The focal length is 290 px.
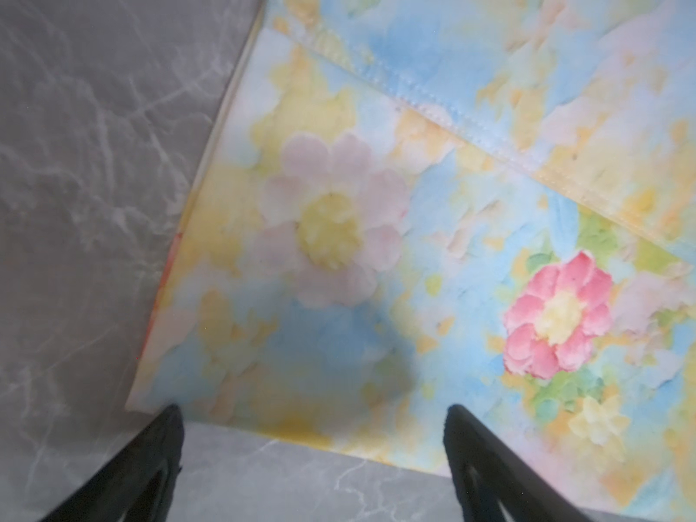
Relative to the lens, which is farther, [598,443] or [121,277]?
[598,443]

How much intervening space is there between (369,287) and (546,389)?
0.09 m

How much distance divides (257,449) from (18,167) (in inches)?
4.37

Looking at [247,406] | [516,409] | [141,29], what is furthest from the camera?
[516,409]

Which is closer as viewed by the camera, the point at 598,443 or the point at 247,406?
the point at 247,406

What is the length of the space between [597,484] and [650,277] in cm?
9.5

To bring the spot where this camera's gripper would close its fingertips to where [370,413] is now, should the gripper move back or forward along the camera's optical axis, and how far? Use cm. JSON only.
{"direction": "forward", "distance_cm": 2.0}

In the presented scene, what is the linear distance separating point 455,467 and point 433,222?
0.236 ft

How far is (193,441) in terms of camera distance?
0.326 feet

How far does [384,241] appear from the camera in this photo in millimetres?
99

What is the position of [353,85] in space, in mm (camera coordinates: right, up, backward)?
(1, 48, -85)

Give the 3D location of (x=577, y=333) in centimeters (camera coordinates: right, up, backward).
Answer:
(9.0, -2.7, -12.8)

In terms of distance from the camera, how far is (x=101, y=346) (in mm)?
85

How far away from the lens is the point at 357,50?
83 millimetres

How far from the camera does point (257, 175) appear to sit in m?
0.09

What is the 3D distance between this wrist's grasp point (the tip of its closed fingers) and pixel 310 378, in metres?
0.01

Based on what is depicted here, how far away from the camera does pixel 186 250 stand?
84 millimetres

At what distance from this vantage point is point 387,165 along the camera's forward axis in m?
0.09

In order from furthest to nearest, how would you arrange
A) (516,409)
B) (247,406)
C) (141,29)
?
(516,409)
(247,406)
(141,29)

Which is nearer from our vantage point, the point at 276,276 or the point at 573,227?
the point at 276,276

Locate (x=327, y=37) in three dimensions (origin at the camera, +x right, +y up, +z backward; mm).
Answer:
(-6, 59, -81)

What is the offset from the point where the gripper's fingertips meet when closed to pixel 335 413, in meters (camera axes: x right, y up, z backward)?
(0.006, -0.004, -0.017)

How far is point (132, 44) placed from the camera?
0.07 meters

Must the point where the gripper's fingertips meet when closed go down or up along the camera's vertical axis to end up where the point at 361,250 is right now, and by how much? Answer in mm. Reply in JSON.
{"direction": "up", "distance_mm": 53}

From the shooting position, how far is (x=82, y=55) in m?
0.07

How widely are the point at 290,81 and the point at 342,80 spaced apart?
1.5 cm

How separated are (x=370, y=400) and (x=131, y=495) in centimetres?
7.7
